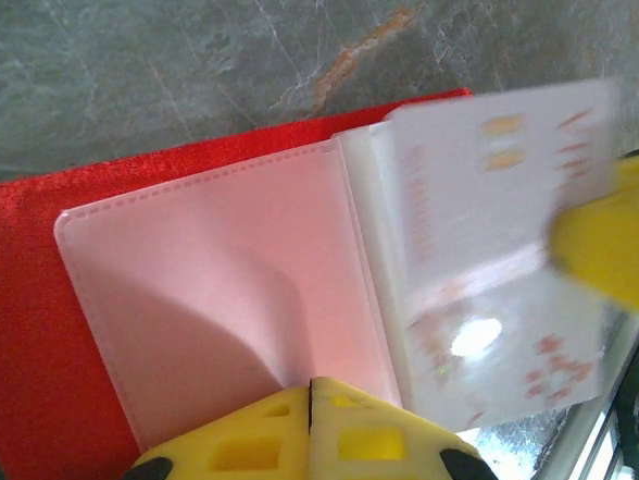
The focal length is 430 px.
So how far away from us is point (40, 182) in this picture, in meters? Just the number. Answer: 0.063
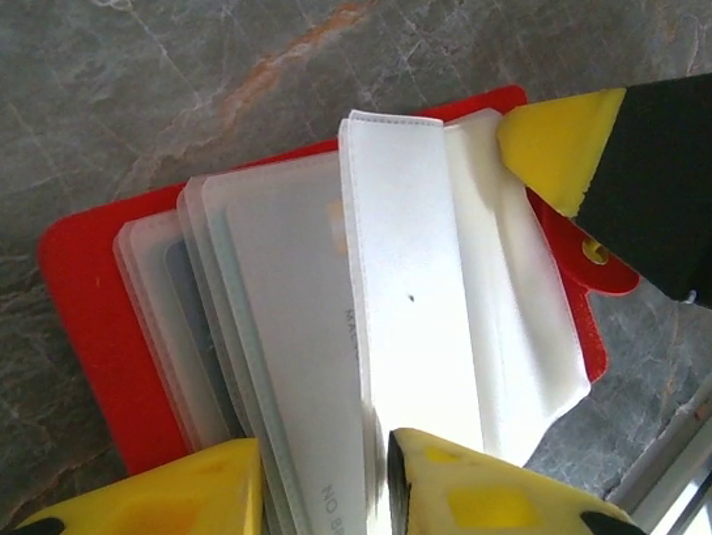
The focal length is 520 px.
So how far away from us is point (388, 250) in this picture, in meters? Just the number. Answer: 0.112
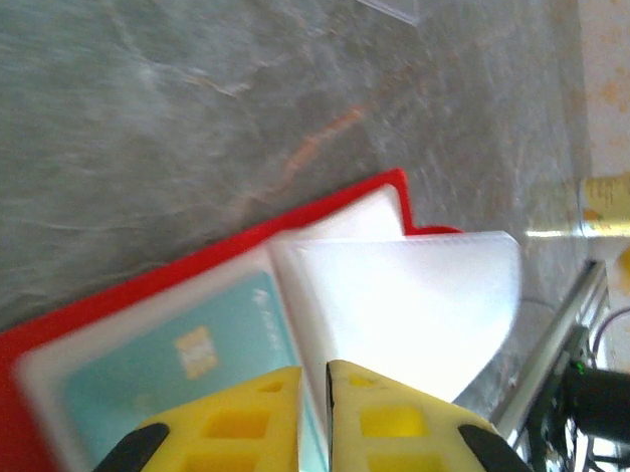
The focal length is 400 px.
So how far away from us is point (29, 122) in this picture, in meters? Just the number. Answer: 0.080
